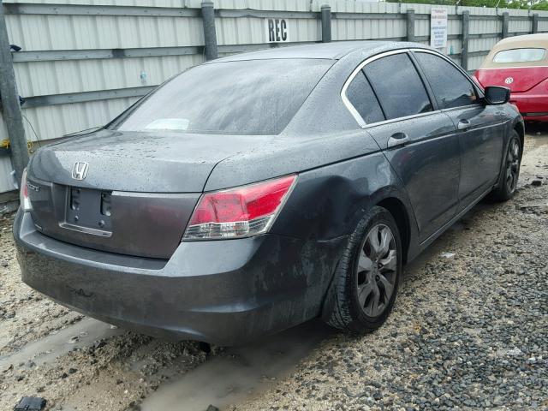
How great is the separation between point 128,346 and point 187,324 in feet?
3.27

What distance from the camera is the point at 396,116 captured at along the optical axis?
3389 millimetres

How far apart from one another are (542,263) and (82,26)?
17.5ft

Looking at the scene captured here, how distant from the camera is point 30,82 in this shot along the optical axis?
19.3 ft

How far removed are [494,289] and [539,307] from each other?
12.9 inches

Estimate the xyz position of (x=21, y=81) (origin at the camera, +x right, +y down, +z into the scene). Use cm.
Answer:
(-268, -131, 581)

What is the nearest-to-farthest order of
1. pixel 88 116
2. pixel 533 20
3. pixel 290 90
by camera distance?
pixel 290 90 → pixel 88 116 → pixel 533 20

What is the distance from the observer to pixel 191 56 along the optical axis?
7.56 meters

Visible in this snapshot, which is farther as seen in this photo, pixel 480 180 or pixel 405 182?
pixel 480 180

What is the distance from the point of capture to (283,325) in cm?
248

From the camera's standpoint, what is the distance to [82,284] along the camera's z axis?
250 cm

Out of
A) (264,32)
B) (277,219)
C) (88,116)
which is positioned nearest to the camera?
(277,219)

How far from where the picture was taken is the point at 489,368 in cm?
270

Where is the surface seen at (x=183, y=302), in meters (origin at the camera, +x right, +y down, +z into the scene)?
(-0.37, 0.40, 2.27)

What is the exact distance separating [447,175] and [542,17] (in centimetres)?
1869

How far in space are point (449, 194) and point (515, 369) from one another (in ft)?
4.79

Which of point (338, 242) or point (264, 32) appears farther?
point (264, 32)

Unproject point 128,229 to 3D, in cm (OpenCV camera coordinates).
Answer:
(-63, 11, 237)

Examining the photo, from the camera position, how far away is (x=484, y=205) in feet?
18.0

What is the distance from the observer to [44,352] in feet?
10.3

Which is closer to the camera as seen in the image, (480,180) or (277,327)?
(277,327)

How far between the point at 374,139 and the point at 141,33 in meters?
4.77

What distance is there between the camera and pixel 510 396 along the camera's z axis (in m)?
2.48
